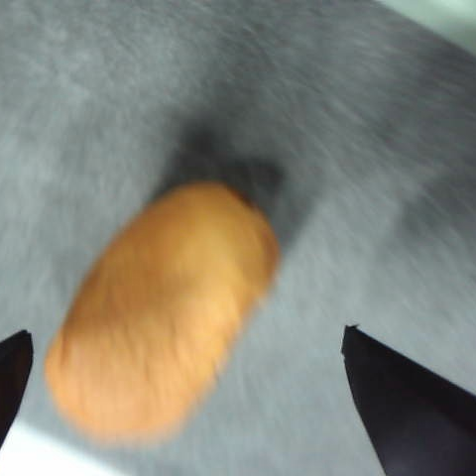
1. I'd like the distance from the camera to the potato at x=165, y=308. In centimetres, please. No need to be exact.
It's 12 cm away.
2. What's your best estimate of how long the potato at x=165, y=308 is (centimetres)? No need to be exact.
Estimated 9 cm.
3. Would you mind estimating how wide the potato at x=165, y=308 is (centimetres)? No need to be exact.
I'd say 5 cm.
